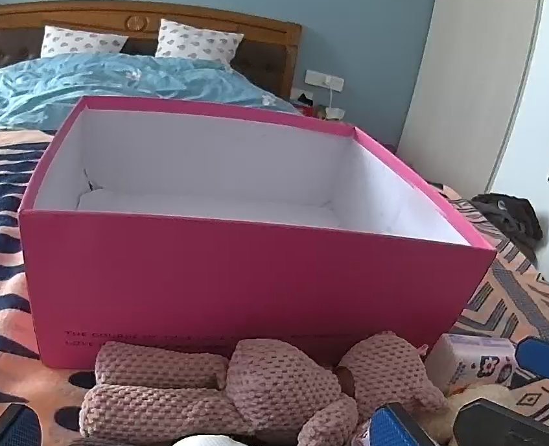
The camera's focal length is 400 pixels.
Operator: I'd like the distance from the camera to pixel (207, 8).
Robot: Around 192.5 centimeters
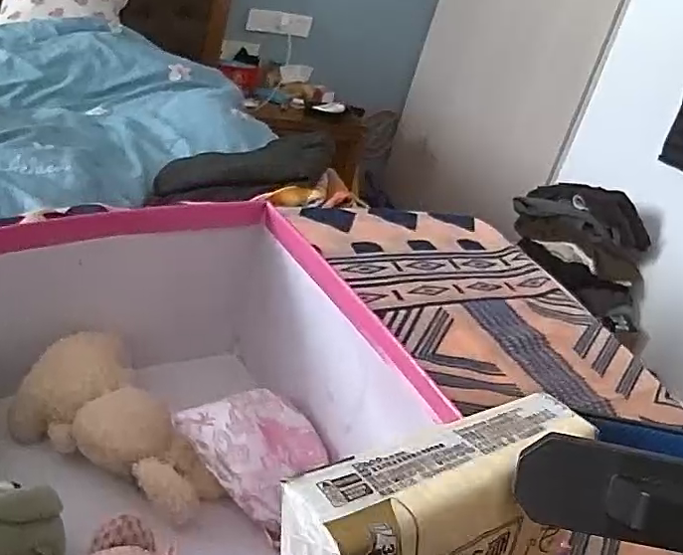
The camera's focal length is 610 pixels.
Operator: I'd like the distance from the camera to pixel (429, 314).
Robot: Around 48.1 centimeters
